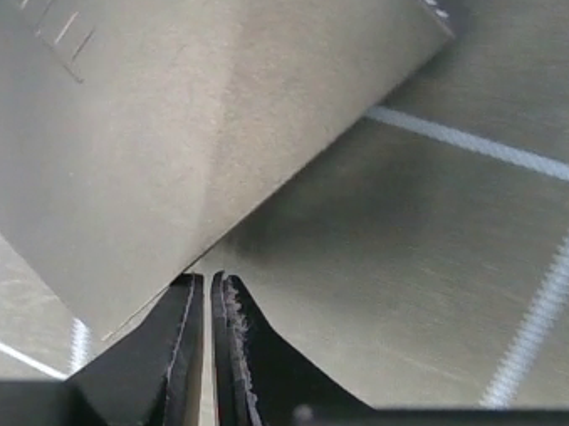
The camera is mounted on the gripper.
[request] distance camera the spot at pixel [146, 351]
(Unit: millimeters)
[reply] 95 millimeters.
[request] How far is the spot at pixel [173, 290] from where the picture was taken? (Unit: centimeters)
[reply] 12.7 centimeters.
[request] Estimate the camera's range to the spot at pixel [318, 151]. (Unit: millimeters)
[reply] 114 millimeters.
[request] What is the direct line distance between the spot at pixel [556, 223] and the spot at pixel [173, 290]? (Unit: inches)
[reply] 2.9 inches.
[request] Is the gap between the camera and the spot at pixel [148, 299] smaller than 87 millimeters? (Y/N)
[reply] N.
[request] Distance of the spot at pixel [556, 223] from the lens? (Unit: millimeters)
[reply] 129 millimeters.
